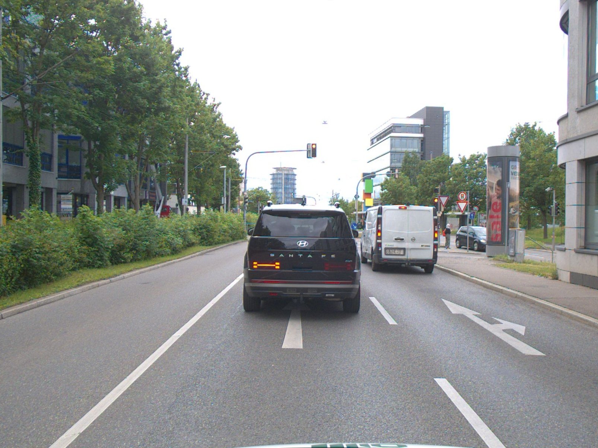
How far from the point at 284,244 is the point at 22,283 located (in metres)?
6.42

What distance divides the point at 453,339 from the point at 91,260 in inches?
428

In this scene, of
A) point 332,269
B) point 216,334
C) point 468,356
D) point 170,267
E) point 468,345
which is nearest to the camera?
point 468,356

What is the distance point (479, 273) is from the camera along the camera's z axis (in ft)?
53.2

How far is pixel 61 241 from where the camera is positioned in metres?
13.7

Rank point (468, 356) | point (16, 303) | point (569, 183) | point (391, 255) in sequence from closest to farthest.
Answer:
point (468, 356)
point (16, 303)
point (569, 183)
point (391, 255)

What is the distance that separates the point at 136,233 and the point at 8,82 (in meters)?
12.1

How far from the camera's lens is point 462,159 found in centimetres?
7218

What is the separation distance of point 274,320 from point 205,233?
22282 millimetres

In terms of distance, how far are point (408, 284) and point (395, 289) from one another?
1.29m

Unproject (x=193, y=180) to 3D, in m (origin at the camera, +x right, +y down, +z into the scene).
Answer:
(-10.33, -4.05, 59.91)

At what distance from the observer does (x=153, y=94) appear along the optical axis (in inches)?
1268

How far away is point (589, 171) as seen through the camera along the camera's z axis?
13644 mm

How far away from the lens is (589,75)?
1365cm

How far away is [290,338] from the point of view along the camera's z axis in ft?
25.2

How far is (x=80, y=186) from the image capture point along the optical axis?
4479 cm

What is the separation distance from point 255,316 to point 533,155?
180 feet

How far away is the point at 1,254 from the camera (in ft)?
34.4

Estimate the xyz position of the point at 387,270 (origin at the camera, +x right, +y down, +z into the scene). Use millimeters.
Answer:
(2642, 1324, 18049)

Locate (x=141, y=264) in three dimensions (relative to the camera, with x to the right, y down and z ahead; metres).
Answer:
(-4.88, 1.19, 18.96)

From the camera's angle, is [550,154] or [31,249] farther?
[550,154]

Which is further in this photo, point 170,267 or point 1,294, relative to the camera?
point 170,267

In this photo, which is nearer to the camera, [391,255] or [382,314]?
[382,314]
